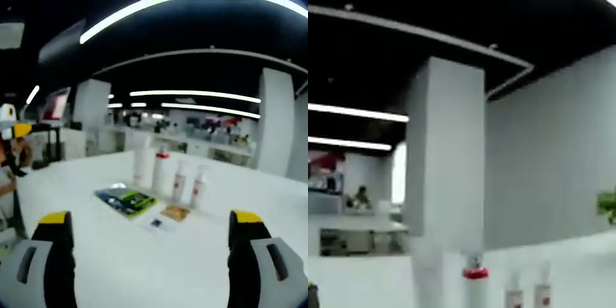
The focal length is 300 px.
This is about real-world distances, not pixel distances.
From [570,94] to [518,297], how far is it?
10.677ft

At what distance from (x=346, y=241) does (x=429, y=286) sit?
2.724 meters

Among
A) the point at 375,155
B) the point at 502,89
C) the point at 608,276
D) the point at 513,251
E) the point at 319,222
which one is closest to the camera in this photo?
the point at 608,276

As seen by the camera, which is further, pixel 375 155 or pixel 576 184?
pixel 375 155

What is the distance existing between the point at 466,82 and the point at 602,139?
5.415ft

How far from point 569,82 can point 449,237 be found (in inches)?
88.85

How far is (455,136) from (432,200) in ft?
2.385

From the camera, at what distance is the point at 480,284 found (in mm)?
428

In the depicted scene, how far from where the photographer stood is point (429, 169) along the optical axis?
299.7 cm

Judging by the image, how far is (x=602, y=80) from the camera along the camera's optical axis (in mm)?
2904

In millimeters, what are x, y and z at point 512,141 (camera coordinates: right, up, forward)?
(713, 177, 4170)

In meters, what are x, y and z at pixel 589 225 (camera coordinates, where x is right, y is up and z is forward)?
(1.324, -0.752, 2.843)

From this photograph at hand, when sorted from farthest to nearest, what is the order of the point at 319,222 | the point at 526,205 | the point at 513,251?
the point at 526,205 > the point at 319,222 > the point at 513,251

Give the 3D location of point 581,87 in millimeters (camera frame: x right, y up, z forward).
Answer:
(1377, 772, 3156)

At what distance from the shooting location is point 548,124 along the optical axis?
3.579 m

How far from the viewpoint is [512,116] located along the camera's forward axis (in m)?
4.227

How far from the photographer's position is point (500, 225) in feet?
13.482

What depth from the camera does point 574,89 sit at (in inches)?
128.17

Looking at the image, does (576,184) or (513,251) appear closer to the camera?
(513,251)

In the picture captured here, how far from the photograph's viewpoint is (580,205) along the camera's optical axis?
2981 millimetres

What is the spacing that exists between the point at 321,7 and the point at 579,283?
2.844 m

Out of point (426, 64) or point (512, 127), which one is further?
point (512, 127)

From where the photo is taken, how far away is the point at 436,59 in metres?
3.252
